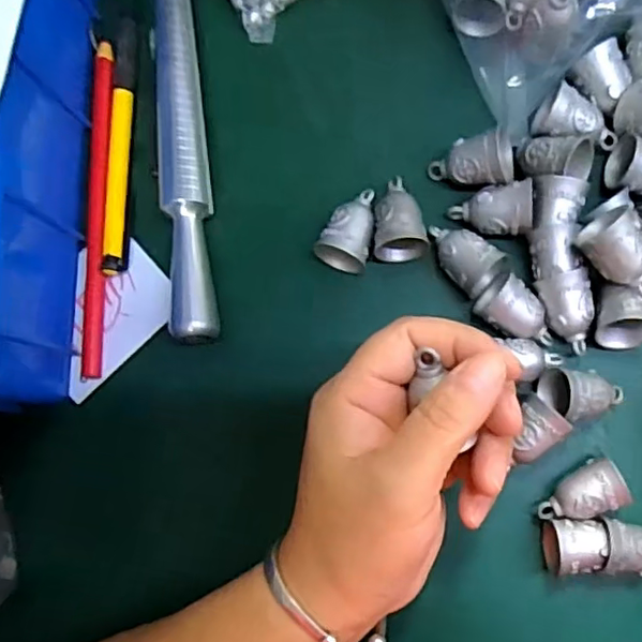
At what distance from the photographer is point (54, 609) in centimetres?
30.6

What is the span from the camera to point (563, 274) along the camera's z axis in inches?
10.96

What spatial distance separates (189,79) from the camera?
1.061ft

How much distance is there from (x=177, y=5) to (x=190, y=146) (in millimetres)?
65

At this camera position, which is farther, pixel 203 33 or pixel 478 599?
pixel 203 33

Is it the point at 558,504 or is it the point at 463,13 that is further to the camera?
the point at 463,13

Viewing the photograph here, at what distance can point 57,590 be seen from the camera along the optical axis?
308 millimetres

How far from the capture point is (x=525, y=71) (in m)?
0.319

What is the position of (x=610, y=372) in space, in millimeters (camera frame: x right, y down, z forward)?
(134, 24, 289)

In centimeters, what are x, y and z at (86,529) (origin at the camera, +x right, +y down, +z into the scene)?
(-11.5, 10.4, 31.5)

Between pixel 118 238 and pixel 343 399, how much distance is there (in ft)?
0.521

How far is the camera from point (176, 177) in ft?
1.022

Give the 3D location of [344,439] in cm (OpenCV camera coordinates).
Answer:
(0.8, 4.1, 21.3)

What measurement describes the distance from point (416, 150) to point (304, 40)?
3.08 inches

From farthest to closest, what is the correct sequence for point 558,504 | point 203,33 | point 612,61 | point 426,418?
point 203,33
point 612,61
point 558,504
point 426,418

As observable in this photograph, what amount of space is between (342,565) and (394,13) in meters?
0.268

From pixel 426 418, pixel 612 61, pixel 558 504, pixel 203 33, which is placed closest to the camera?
pixel 426 418

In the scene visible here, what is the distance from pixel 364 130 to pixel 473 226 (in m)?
0.076

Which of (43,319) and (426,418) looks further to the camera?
(43,319)

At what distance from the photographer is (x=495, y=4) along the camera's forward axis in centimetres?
30.8

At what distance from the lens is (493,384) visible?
8.07 inches

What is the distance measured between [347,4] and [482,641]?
31.1 cm

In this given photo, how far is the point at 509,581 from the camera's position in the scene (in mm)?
272
